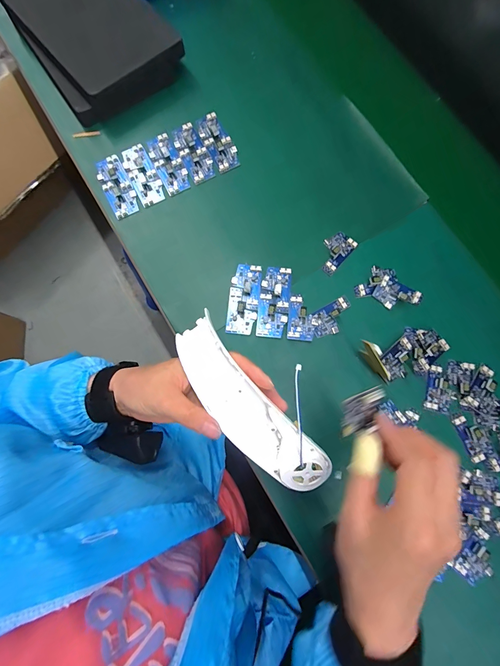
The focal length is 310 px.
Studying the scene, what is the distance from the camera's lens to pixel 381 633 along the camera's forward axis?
8.01 inches

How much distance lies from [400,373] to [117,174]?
0.456 m

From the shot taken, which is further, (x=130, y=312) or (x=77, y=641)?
(x=130, y=312)

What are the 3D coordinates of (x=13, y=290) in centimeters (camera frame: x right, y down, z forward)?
(-94.1, -17.1, 121.9)

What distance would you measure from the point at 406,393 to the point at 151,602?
0.321 meters

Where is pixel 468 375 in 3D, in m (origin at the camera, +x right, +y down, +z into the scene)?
(0.269, 0.053, 0.377)

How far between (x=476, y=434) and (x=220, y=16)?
2.330ft

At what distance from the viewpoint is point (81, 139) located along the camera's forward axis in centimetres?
43.0

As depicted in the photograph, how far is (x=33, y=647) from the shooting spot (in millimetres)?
155

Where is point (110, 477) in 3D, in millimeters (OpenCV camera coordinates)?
(-112, 116, 245)

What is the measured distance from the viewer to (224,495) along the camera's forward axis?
0.436m

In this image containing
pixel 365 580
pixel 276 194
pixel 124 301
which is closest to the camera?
pixel 365 580

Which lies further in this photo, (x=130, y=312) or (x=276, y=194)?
(x=130, y=312)

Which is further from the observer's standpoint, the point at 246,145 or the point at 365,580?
the point at 246,145

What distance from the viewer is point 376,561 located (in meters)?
0.197

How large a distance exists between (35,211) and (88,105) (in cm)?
107.1

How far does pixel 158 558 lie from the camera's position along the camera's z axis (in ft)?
0.799

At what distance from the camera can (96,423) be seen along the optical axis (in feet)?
1.031

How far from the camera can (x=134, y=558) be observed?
202 mm

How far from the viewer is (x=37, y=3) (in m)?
0.433

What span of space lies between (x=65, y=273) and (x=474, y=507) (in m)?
1.382

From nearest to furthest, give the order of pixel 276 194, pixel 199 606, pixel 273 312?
pixel 199 606
pixel 273 312
pixel 276 194

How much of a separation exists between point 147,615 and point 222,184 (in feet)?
1.494
